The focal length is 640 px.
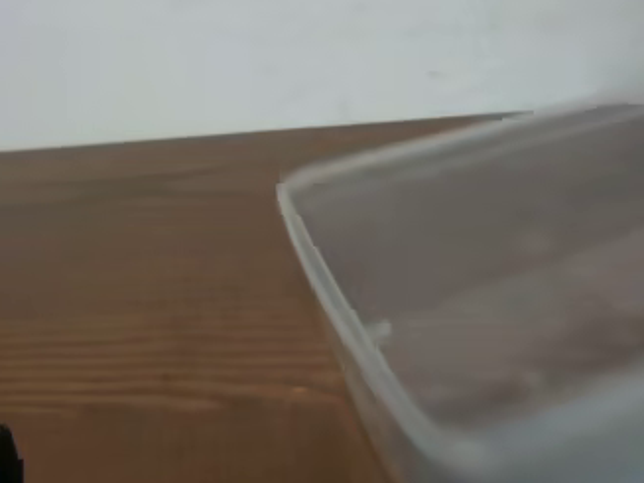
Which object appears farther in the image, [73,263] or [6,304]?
[73,263]

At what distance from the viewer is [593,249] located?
0.399m

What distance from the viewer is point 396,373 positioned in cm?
33.8

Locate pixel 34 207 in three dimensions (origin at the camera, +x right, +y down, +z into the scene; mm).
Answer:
(-243, -29, 565)

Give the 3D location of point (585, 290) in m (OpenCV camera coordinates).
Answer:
(0.157, 0.029, 0.369)

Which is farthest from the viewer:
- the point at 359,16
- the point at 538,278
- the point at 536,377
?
the point at 359,16

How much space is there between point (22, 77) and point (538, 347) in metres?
0.542

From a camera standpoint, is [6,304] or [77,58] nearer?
[6,304]

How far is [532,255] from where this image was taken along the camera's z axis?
38.9 cm

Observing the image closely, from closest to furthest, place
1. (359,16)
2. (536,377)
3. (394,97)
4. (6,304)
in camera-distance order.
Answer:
(536,377) → (6,304) → (359,16) → (394,97)

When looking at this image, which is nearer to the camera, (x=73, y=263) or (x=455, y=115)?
(x=73, y=263)

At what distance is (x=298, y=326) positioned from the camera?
38.5cm

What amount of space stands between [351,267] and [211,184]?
0.240 m

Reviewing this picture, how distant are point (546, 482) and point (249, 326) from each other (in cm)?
21.8

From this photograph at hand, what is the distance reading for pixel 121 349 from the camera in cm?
39.0

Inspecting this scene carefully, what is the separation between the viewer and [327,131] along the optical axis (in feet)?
2.030

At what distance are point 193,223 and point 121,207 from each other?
0.078 meters

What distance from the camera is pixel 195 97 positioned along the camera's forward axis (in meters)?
0.625

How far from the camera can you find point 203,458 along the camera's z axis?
314 millimetres

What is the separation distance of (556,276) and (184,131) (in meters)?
0.405

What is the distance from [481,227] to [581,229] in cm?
7.5

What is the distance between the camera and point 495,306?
1.217ft

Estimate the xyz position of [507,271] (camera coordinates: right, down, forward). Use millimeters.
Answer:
(114, 18, 387)
